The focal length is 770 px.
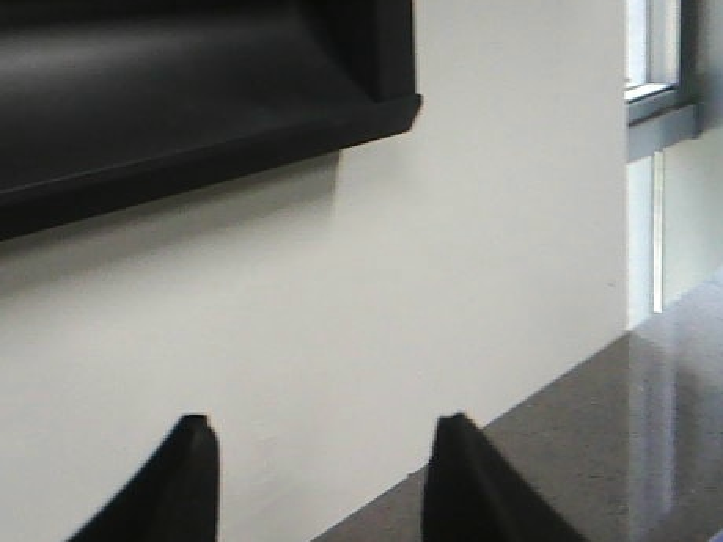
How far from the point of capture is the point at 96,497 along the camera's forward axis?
462 millimetres

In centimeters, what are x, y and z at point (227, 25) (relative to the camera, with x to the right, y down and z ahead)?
(-7.5, -13.7, 42.7)

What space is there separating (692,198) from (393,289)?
1.27m

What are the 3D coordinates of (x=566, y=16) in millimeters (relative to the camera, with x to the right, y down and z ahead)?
(178, -222, 682)

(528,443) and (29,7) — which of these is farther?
(528,443)

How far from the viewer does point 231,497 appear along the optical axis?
53.8cm

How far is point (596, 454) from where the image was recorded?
67.9 cm

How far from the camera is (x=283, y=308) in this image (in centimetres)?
53.1

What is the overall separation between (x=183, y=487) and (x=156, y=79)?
0.34 meters

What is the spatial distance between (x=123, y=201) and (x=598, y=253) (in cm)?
56.0

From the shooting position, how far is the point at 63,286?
0.42 meters

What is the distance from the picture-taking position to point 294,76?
1.476 ft

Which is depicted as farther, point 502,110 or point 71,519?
point 502,110

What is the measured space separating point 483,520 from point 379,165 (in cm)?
49.1

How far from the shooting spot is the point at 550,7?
26.14 inches

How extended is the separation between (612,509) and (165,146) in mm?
444

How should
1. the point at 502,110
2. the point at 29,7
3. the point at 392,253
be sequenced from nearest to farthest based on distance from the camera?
1. the point at 29,7
2. the point at 392,253
3. the point at 502,110

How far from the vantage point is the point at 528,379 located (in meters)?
0.76

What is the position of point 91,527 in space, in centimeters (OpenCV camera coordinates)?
(-2.8, 2.6, 7.9)

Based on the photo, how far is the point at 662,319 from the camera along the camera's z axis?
2.962ft

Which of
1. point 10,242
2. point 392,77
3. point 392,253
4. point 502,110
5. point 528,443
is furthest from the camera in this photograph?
point 528,443

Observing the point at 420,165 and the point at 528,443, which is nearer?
the point at 420,165

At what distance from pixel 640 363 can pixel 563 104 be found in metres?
0.29
